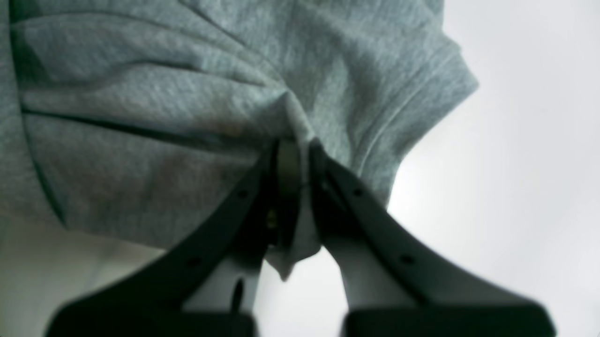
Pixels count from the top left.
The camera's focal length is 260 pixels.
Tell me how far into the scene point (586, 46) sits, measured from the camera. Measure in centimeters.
19.4 cm

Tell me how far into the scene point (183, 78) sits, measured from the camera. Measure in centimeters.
11.1 cm

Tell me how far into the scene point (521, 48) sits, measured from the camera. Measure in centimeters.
18.3 cm

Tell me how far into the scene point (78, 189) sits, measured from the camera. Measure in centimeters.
11.7 cm

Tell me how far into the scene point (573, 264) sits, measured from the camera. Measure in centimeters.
23.1 cm

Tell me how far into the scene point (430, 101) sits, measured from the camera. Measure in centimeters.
11.4 cm

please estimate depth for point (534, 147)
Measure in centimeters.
19.9 cm

